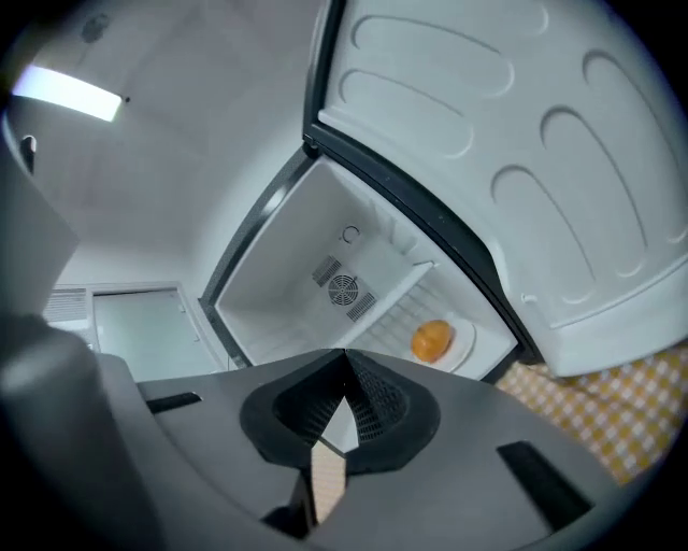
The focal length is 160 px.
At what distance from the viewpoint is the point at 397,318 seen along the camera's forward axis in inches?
15.86

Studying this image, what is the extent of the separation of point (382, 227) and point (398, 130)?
0.199 m

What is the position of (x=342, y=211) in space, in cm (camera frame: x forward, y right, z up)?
(36.1, -0.7, 14.0)

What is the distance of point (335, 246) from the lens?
0.439 meters

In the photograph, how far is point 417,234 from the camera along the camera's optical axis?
7.67 inches

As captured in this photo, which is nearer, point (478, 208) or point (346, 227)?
point (478, 208)

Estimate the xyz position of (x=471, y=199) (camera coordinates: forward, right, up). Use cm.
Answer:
(11.3, 10.9, 6.3)

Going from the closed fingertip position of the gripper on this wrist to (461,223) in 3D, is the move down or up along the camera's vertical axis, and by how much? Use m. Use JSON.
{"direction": "up", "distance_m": 0.098}

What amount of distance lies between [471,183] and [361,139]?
0.114 m

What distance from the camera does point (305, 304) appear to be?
0.463 meters

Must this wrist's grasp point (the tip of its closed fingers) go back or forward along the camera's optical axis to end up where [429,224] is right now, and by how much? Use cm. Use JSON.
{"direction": "forward", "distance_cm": 4.6}

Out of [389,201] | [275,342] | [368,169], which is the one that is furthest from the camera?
[275,342]

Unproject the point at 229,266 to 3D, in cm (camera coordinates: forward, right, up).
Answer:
(27.4, -22.3, 1.1)

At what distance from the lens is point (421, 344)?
0.279 meters

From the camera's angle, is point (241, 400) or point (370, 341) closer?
point (241, 400)

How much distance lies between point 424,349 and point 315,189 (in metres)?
0.351

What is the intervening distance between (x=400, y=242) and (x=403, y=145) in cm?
18.5

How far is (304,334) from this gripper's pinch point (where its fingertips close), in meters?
0.382

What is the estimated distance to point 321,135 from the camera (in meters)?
0.165

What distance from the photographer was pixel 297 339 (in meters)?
0.412

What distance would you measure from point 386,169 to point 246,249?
0.836 ft

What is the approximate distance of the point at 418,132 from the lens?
10.9 cm

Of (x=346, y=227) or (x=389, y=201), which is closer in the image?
(x=389, y=201)

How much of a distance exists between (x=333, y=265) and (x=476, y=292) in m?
0.336

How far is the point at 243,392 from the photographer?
4.6cm

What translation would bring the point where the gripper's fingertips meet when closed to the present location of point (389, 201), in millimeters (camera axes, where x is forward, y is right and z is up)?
(83, 62, 141)

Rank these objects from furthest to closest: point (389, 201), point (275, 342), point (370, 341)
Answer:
point (370, 341) → point (275, 342) → point (389, 201)
